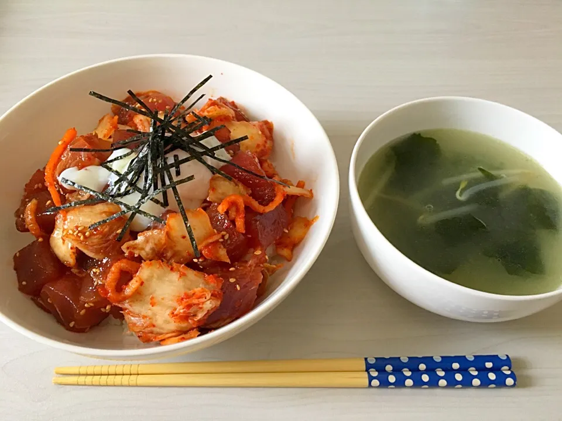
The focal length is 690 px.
- Estimate the distance from the camera to the white egg white. Use meters.
- 0.342 m.
- Estimate the distance from the camera to the carrot shred located at 55,164. Use meters.
- 0.350 m.
- Estimate the distance from the camera to the wooden chopstick located at 298,380. Use meters.
- 0.324 m.
- Estimate the distance from the camera to the pair of chopsticks. Use meters.
- 0.327 m.
- Estimate the distance from the camera to the surface at 283,72. Use meters.
- 0.467 m.
- Estimate the distance from the camera to the surface at 238,89. Use meters.
- 0.400 m.
